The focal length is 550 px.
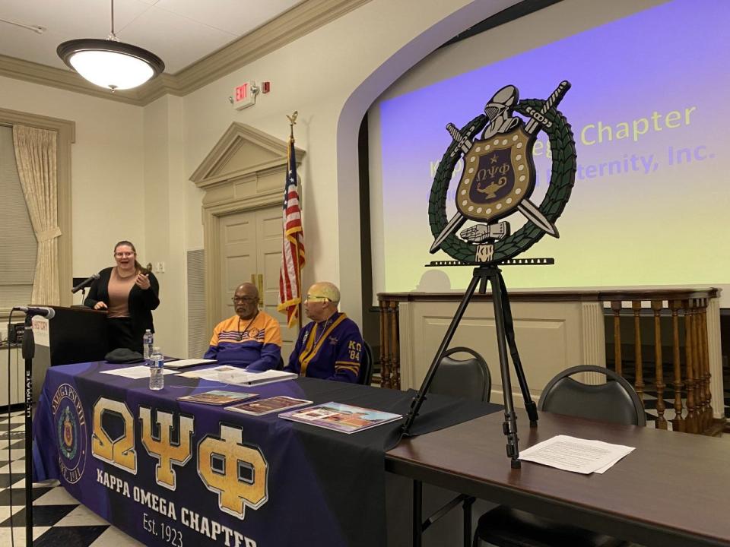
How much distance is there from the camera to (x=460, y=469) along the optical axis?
4.43 ft

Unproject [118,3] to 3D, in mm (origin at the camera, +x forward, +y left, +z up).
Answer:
(4523, 2024, 2217)

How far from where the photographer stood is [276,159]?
5.04m

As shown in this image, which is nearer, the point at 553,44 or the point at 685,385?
the point at 685,385

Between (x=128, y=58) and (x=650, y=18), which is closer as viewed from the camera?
(x=128, y=58)

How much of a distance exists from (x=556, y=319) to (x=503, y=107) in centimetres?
194

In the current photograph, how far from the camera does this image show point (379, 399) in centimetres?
213

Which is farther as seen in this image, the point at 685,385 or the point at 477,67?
the point at 477,67

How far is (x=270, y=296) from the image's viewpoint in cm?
532

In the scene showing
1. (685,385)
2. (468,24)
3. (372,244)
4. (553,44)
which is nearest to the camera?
(685,385)

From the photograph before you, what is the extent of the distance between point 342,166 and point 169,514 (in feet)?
10.3

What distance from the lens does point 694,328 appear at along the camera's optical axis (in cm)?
310

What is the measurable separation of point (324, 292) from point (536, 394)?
1455 millimetres

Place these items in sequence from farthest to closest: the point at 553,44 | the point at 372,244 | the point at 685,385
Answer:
1. the point at 372,244
2. the point at 553,44
3. the point at 685,385

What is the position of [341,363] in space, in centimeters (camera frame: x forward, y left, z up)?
(309, 13, -51)

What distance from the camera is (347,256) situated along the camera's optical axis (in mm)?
4680

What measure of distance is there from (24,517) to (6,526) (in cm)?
10

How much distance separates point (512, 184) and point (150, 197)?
564 centimetres

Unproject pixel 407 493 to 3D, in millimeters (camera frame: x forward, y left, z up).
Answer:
(1651, -129, -659)

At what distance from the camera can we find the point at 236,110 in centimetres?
553

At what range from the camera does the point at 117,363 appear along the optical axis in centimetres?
325

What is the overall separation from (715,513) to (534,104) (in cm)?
110

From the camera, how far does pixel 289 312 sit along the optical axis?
4.75 m
